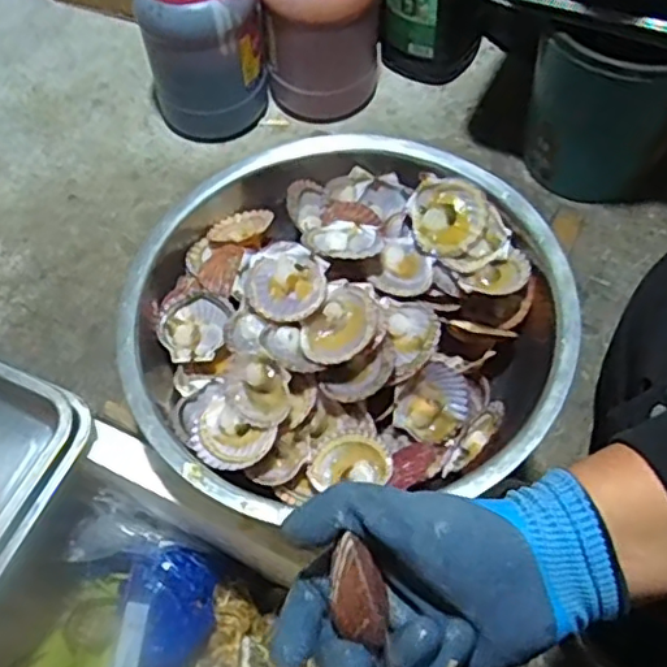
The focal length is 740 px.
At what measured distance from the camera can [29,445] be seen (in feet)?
2.139

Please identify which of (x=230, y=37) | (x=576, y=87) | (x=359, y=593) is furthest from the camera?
(x=230, y=37)

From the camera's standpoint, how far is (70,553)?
67.3 centimetres

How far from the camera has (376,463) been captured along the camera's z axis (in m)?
0.557

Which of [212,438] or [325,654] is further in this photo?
[212,438]

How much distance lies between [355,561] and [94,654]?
0.473 metres

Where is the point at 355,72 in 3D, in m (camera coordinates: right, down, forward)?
(0.034, -0.413, 1.188)

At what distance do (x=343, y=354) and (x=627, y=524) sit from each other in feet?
0.904

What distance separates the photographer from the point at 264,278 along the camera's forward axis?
61.6 centimetres

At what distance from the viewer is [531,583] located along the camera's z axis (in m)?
0.327

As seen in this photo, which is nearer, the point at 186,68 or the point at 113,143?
the point at 186,68

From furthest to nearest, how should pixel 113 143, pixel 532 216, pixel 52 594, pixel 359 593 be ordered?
pixel 113 143 → pixel 52 594 → pixel 532 216 → pixel 359 593

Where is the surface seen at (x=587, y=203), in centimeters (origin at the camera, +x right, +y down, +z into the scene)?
(38.0, -19.4, 112.7)

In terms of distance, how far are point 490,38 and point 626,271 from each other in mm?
489

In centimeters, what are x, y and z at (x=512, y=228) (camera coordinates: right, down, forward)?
(16.2, -9.4, 67.4)

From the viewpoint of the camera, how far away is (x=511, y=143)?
1.152 m

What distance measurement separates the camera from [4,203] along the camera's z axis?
46.13 inches

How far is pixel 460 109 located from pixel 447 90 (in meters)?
0.043

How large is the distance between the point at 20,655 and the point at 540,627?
59.3 centimetres

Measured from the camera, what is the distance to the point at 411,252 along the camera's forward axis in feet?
2.174

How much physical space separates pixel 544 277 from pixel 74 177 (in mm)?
836

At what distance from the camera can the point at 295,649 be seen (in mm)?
353

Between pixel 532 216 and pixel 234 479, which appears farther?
pixel 532 216
